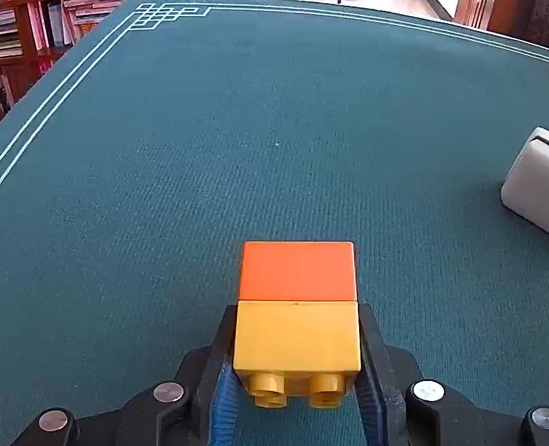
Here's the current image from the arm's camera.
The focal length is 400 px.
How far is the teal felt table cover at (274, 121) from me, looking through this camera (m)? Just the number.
0.236

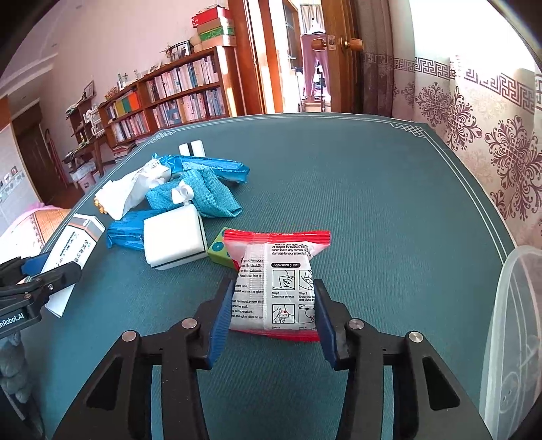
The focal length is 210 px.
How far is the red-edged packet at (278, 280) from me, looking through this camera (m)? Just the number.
0.110

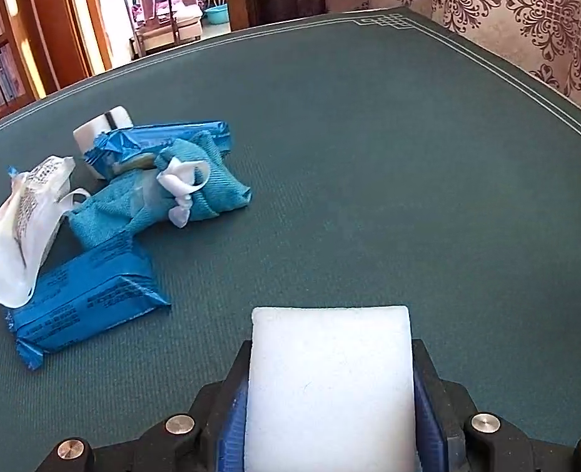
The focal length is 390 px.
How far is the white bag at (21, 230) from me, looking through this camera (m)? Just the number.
0.183

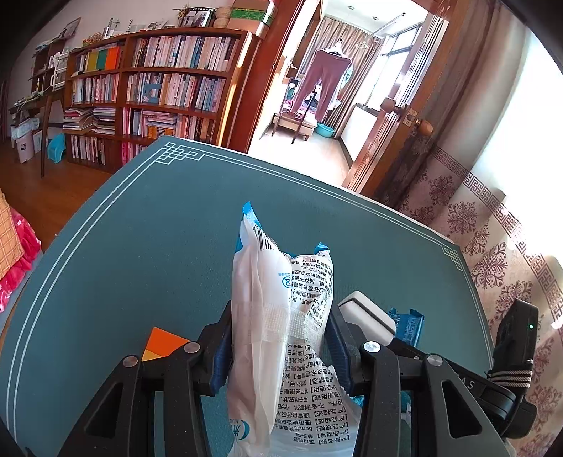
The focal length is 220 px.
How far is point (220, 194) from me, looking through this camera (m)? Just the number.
0.298

